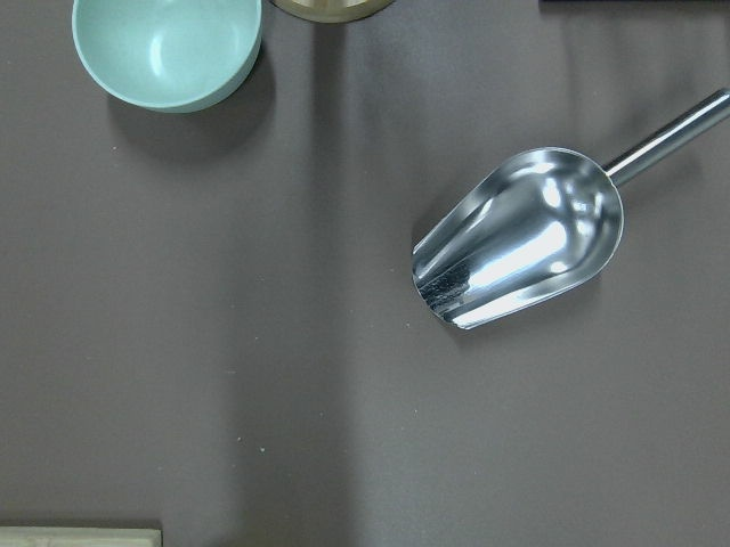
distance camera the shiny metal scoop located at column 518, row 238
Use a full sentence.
From the viewpoint of this photo, the shiny metal scoop located at column 518, row 238 is 37.2 cm away.
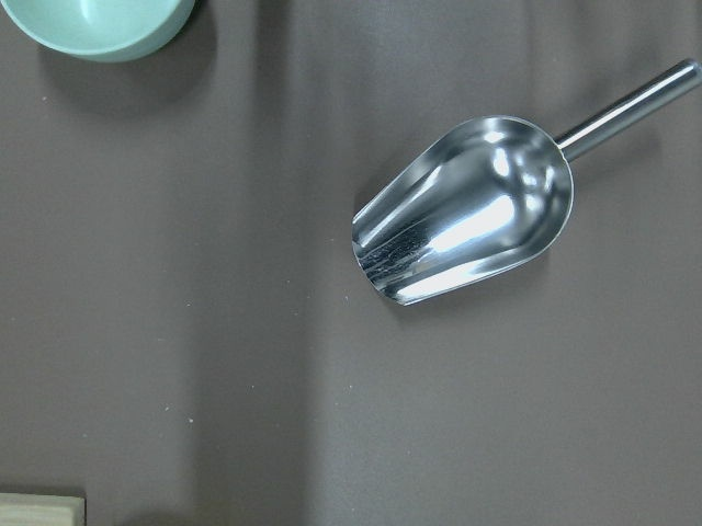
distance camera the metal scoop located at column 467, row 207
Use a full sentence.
From the viewpoint of this photo, the metal scoop located at column 467, row 207 is 33.9 cm away.
